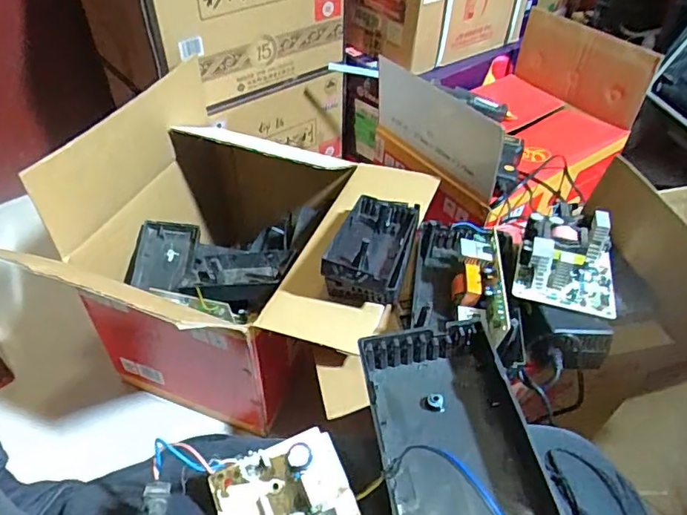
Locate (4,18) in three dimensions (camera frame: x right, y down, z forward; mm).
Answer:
(-643, -452, 996)

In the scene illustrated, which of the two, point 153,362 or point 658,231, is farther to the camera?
point 153,362

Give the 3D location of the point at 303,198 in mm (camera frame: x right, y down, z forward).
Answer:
(-73, -108, 962)

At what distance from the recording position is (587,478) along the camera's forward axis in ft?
0.971

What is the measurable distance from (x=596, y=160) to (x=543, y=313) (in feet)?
1.525

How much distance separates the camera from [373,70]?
0.974m

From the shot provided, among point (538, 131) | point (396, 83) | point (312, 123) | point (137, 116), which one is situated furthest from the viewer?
point (312, 123)

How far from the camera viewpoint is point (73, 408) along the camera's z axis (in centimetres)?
88.4

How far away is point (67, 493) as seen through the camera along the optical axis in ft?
1.109

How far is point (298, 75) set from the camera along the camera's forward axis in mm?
1030

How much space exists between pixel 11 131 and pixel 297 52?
608 mm

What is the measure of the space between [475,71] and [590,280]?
61.0 centimetres

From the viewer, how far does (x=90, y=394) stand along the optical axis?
0.897 meters

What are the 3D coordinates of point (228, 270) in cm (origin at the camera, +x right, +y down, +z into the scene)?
(-18.2, 2.1, 83.0)

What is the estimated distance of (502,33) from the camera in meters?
1.088

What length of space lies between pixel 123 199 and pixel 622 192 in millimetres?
720

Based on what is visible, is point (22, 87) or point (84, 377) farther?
point (22, 87)

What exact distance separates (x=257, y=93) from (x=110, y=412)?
62.1 cm

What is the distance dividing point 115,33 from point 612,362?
0.946 metres

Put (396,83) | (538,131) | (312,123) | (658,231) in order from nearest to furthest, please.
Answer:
(658,231) < (396,83) < (538,131) < (312,123)

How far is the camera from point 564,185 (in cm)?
90.8

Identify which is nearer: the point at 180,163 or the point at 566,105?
the point at 180,163

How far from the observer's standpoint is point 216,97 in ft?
3.061
